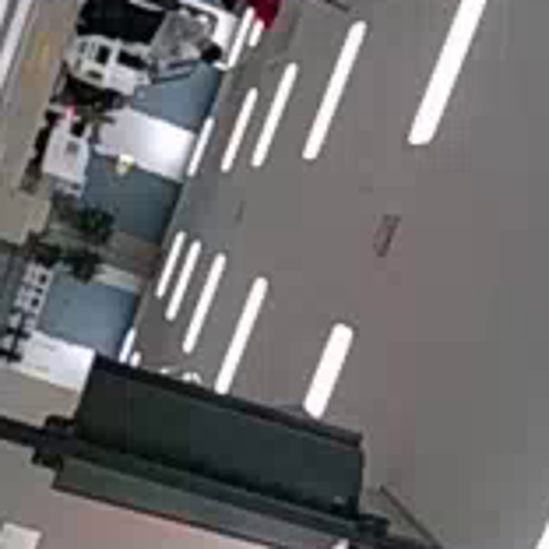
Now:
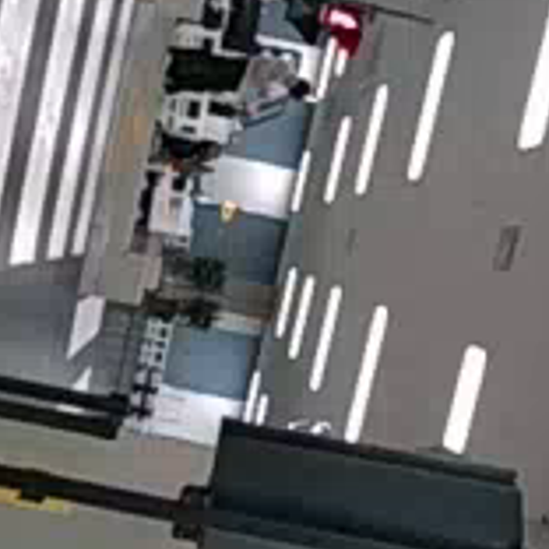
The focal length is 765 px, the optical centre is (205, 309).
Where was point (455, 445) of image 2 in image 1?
[313, 410]
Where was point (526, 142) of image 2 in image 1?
[416, 138]
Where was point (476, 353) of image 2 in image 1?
[343, 332]
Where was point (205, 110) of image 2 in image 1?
[115, 59]
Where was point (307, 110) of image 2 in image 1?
[216, 76]
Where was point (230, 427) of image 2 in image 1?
[102, 364]
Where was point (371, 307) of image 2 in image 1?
[252, 278]
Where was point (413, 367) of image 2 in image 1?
[283, 339]
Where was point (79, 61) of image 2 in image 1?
out of view
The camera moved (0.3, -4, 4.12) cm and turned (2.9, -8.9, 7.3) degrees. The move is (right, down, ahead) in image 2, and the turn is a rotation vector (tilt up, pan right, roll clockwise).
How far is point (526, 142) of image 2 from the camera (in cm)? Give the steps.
In image 1: (416, 138)
Lens distortion: small
With the camera's turn undone = (416, 138) rotated by (-2.9, 8.9, -7.3) degrees = (524, 136)
Disparity in y = 136 - 142 = -6 px, too small to triangulate
Estimated depth ≈ 416.9 cm
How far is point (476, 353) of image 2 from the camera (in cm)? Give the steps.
In image 1: (343, 332)
Lens distortion: small
With the camera's turn undone = (343, 332) rotated by (-2.9, 8.9, -7.3) degrees = (475, 346)
Disparity in y = 346 - 353 = -7 px, too small to triangulate
Estimated depth ≈ 421.4 cm
